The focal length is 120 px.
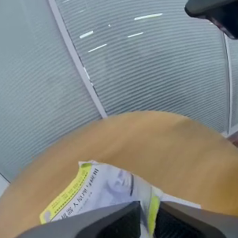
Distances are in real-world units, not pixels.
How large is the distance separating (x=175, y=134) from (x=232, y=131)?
1.197 meters

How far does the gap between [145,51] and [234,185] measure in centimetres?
79.9

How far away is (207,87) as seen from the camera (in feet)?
2.606

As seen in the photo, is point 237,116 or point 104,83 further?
point 237,116

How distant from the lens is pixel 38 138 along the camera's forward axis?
0.790 m

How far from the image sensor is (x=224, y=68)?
0.746 m

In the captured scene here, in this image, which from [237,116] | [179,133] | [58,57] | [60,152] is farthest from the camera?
[237,116]

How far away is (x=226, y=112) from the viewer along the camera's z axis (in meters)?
0.887

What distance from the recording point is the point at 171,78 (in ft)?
2.506

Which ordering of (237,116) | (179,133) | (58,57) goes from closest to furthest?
1. (179,133)
2. (58,57)
3. (237,116)

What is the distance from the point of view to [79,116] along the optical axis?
78.9 cm

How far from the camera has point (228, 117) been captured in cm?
87.3

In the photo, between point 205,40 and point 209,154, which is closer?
point 209,154

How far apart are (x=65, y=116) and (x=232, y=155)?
2.751 ft

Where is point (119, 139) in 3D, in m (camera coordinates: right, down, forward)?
(0.000, 0.063, 0.374)

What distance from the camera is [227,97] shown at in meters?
0.831

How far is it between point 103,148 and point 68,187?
151 mm

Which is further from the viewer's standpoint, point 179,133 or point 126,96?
point 126,96

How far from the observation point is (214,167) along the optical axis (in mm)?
139

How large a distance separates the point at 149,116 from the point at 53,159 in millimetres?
455

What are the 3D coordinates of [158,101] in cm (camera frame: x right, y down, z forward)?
(26.5, -13.0, 80.3)

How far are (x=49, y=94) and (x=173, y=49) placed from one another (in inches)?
32.82

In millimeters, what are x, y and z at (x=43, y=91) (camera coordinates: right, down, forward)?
(-465, -179, 716)
